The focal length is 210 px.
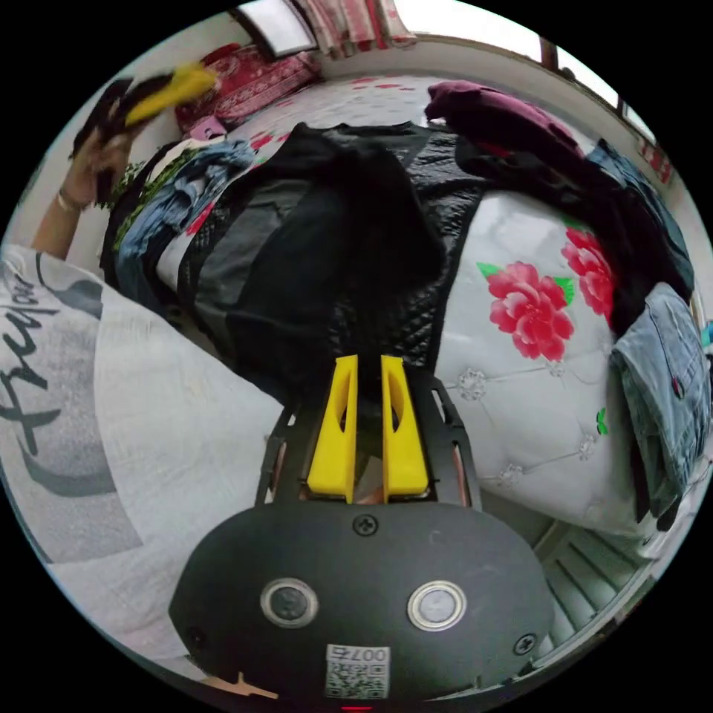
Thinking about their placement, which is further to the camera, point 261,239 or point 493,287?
point 261,239

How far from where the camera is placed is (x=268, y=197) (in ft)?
0.90

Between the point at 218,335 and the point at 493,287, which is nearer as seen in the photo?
the point at 493,287

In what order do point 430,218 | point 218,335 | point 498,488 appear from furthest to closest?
point 218,335 → point 430,218 → point 498,488

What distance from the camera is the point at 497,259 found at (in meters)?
0.19

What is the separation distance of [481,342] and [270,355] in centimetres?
22.5

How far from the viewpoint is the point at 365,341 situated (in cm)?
19.7

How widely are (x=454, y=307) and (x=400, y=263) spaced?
0.07m

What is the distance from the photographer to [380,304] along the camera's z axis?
7.87 inches

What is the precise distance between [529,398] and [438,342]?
0.11 m

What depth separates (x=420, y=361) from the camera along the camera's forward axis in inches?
7.25

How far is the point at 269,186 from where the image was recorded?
0.908 ft

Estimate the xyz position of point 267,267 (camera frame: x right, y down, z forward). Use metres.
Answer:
(-0.108, -0.121, 0.234)

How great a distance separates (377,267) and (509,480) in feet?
0.84

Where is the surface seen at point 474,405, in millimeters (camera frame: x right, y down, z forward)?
(109, 38, 168)

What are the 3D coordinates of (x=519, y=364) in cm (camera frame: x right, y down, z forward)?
(16.1, 0.1, 16.5)

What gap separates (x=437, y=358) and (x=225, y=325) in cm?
26.1

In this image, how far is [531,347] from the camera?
0.542ft

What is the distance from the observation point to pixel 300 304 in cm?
21.7

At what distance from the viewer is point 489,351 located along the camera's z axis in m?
0.17

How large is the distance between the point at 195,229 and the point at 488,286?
23.14 inches

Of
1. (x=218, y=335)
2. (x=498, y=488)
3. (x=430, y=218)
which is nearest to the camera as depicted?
(x=498, y=488)
